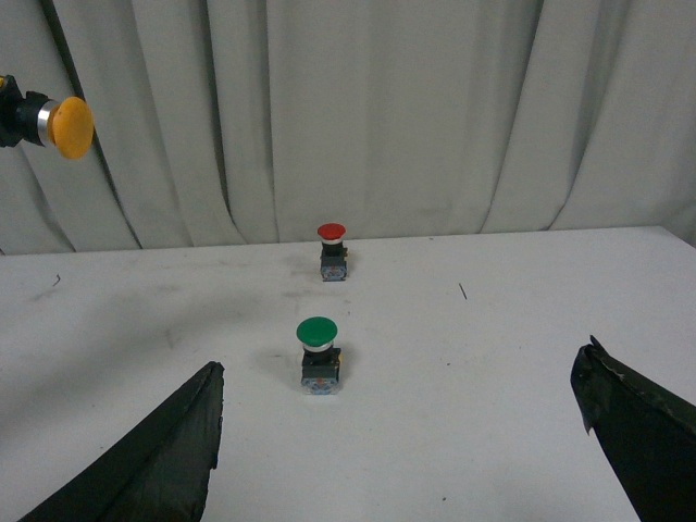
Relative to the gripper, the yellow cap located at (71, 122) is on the left.
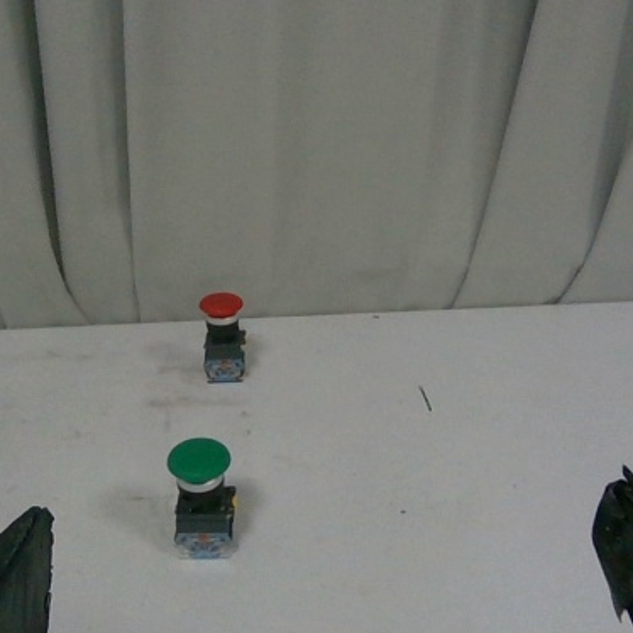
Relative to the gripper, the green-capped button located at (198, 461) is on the left.
